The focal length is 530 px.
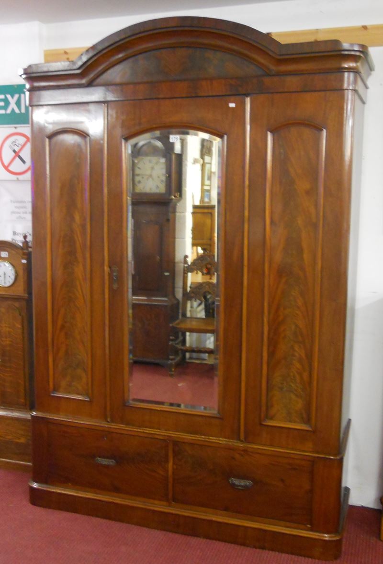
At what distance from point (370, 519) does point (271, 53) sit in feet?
7.16

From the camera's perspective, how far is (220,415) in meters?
2.36

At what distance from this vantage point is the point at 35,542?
2.36 m

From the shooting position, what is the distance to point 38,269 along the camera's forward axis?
255cm

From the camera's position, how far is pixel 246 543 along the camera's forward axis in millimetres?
2350

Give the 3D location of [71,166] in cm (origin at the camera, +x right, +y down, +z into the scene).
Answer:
(-55, -53, 245)

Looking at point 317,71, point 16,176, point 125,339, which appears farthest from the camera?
point 16,176

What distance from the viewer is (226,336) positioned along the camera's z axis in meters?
2.32

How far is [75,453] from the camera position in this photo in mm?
2594

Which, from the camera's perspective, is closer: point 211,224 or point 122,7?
point 211,224

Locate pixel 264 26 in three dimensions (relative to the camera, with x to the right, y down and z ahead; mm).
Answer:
(365, -1276, 2670)

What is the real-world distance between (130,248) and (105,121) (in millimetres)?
572

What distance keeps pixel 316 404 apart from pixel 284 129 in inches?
44.7

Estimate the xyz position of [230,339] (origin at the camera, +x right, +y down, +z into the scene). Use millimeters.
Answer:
(169, 247, 2314)

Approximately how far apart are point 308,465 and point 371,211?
121cm

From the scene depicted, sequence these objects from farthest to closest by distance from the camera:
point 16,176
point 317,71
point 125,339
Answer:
point 16,176, point 125,339, point 317,71

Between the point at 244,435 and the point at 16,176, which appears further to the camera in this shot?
the point at 16,176

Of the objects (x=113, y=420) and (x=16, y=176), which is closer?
(x=113, y=420)

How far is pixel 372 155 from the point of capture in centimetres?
252

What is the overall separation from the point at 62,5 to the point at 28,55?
408mm

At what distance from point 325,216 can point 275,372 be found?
68cm

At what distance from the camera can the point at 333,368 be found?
2188 mm

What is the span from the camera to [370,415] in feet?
8.73
